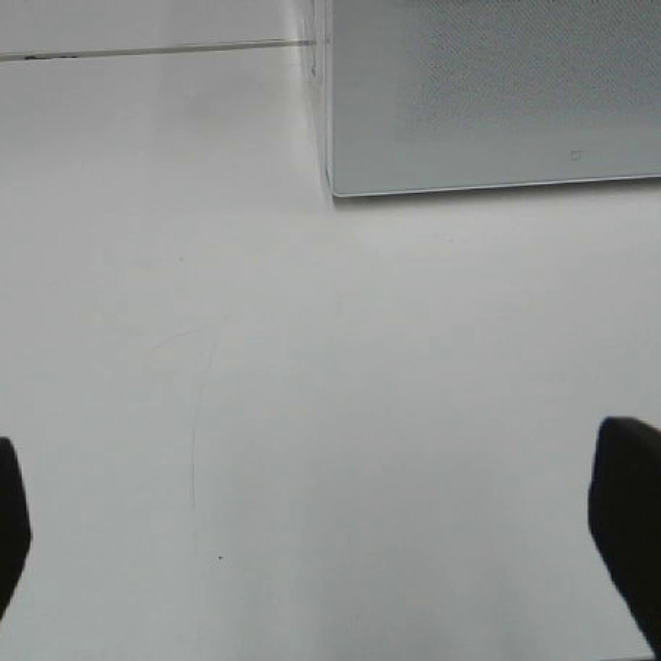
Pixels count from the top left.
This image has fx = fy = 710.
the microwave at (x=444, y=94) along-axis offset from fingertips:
38.6 cm.
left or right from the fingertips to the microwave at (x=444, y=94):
Right.
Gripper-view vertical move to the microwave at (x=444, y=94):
Up.
